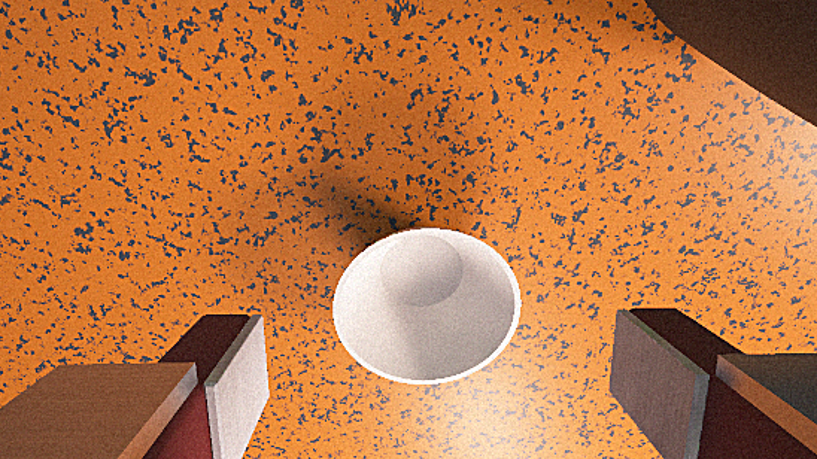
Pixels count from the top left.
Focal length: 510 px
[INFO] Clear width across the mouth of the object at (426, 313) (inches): 3.0
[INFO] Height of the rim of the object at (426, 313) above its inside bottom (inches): 1.4
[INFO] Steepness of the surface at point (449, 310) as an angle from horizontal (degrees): 60
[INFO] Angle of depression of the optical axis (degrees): 64
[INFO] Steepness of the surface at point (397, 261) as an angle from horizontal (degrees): 0
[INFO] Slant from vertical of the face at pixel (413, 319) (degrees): 30
